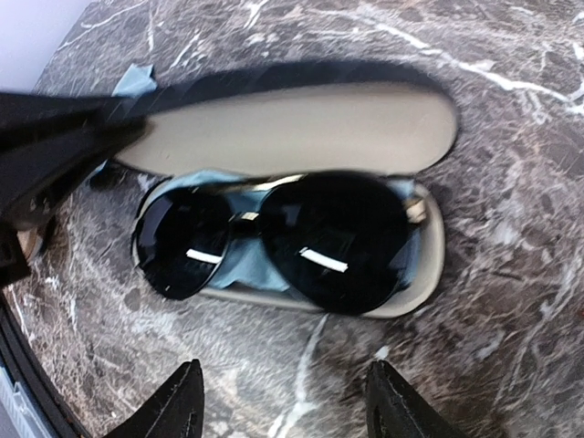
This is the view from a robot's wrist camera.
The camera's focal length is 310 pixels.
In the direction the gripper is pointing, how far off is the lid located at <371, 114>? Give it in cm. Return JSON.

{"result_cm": 3.1}

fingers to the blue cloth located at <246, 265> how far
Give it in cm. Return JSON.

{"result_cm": 5.5}

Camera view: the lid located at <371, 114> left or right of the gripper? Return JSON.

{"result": "right"}

